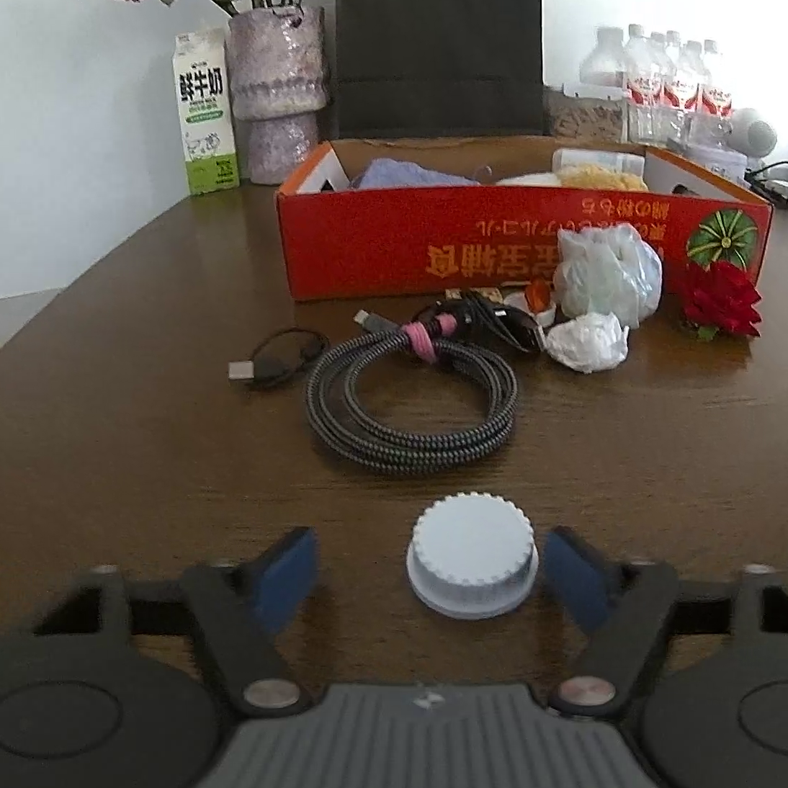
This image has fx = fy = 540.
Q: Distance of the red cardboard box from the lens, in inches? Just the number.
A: 12.2
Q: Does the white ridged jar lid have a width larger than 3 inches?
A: no
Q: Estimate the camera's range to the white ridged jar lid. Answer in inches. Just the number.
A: 5.9
